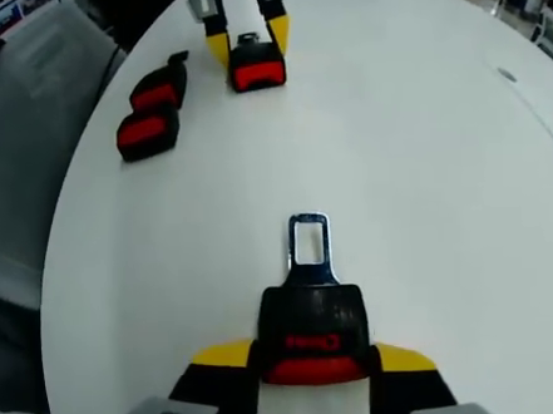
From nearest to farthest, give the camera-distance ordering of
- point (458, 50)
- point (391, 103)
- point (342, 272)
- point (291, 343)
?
point (291, 343)
point (342, 272)
point (391, 103)
point (458, 50)

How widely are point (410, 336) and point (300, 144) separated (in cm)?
14.9

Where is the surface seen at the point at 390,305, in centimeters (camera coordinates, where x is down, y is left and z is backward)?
(5.3, -6.2, -12.8)

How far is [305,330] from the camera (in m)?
0.104

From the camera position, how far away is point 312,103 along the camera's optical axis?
22.0 cm

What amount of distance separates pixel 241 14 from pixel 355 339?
0.523 metres

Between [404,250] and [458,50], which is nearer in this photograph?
[404,250]

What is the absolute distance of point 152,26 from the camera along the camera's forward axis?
45.6 centimetres

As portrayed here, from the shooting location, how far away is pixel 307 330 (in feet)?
0.341

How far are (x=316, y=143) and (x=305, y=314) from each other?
12.7cm

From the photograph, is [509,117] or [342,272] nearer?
[342,272]

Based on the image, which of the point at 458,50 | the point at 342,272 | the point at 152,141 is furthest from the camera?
the point at 458,50

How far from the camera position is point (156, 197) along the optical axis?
0.181 metres

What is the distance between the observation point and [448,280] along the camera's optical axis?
131 millimetres

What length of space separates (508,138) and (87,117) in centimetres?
50.5

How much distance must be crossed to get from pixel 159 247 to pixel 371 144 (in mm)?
167

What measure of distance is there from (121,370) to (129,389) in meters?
0.013

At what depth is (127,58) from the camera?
0.361 metres

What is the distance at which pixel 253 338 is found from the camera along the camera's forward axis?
127mm

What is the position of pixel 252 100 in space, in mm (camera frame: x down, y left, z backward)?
(-97, 23, -229)

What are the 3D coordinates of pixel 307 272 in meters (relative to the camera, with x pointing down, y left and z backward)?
(0.034, -0.016, -0.134)

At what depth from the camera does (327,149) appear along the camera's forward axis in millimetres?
189
